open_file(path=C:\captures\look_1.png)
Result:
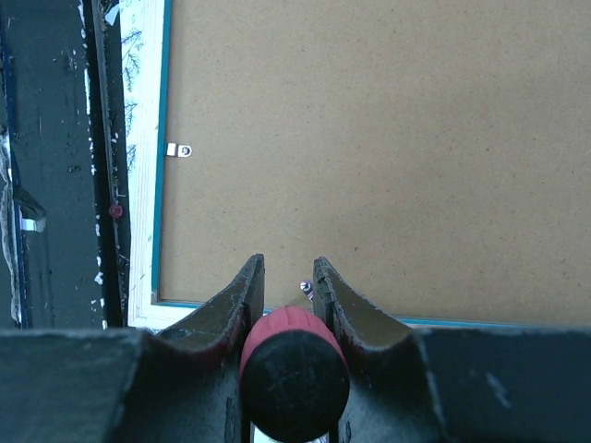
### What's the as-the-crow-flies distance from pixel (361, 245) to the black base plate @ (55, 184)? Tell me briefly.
Close to 21.1 cm.

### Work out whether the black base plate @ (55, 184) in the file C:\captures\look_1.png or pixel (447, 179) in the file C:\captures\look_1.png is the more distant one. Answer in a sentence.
The black base plate @ (55, 184) in the file C:\captures\look_1.png sits farther back.

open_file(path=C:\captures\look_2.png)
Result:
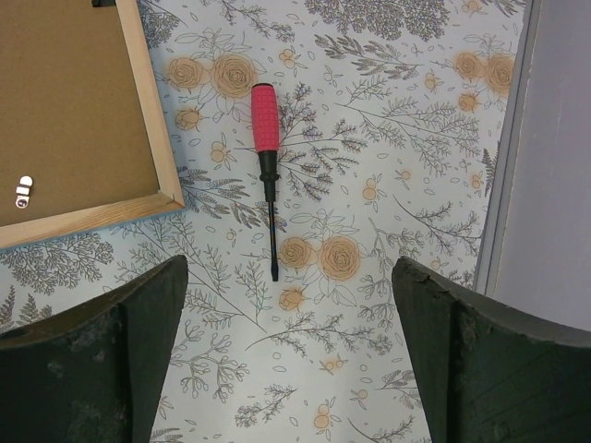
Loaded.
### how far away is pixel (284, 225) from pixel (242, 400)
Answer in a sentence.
That's roughly 14.7 cm.

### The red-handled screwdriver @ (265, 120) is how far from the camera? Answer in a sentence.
That's 29.1 cm.

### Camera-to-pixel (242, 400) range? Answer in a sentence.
It's roughly 29.2 cm from the lens.

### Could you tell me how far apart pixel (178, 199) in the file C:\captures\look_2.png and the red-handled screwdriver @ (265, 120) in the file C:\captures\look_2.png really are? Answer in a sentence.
My estimate is 9.3 cm.

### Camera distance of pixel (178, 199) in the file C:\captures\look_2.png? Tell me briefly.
About 27.2 cm from the camera.

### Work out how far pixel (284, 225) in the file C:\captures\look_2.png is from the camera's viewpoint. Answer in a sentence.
I'd say 31.0 cm.

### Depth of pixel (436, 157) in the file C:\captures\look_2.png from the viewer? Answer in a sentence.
Pixel (436, 157) in the file C:\captures\look_2.png sits about 35.1 cm away.

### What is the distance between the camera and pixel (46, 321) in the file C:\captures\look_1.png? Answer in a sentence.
That's 24.6 cm.

